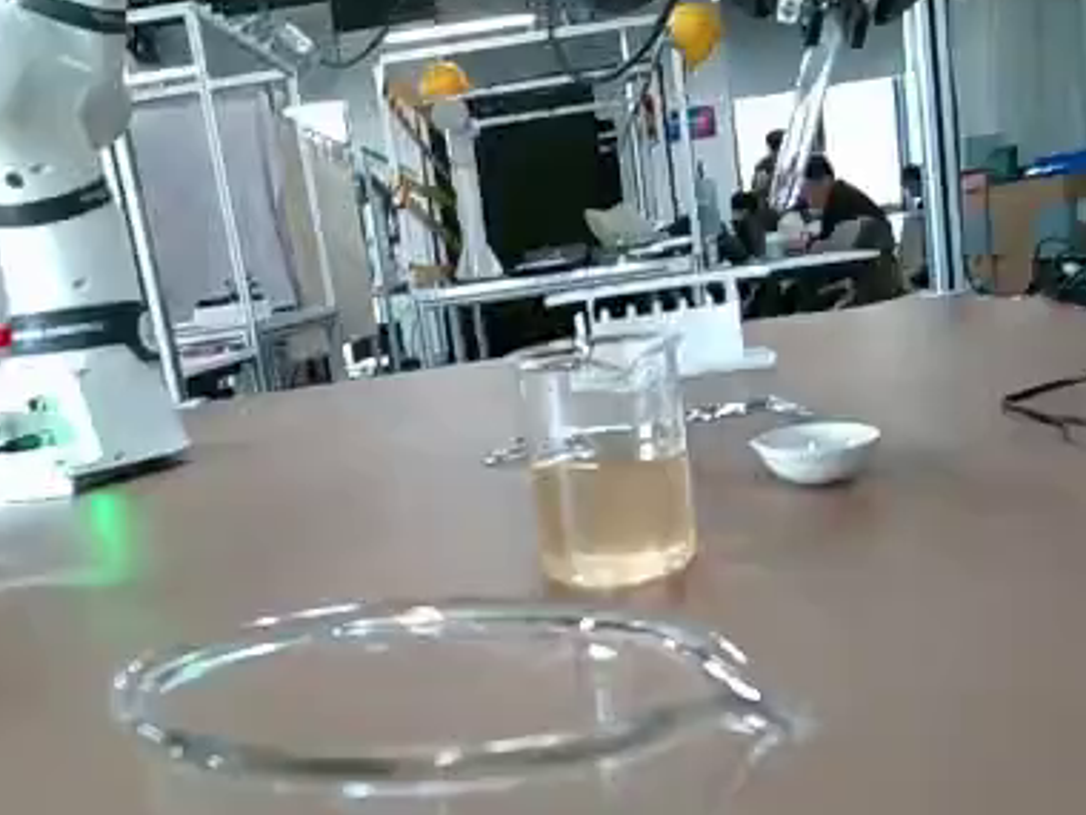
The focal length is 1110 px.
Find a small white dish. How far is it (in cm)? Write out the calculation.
Position in the image: (818, 450)
Edge pixels: (758, 453), (870, 453)
Size in pixels = 870 - 758 = 112 px
True size: about 5.8 cm
Distance = focal length * true size / size in pixels = 1110 * 5.8 / 112 = 57.5 cm
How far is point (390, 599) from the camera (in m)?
0.506
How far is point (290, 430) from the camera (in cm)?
116.8
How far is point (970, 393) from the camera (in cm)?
80.1
